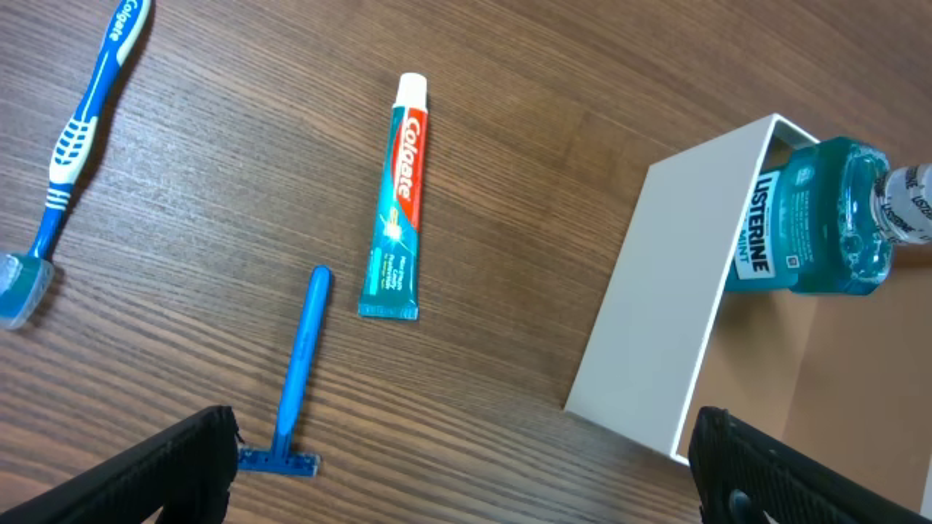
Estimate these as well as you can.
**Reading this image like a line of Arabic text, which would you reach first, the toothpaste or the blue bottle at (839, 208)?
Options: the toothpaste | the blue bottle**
the blue bottle

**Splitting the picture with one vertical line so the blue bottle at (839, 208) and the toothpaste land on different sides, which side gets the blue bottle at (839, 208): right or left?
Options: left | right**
right

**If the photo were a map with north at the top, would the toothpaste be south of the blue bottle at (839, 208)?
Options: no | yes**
yes

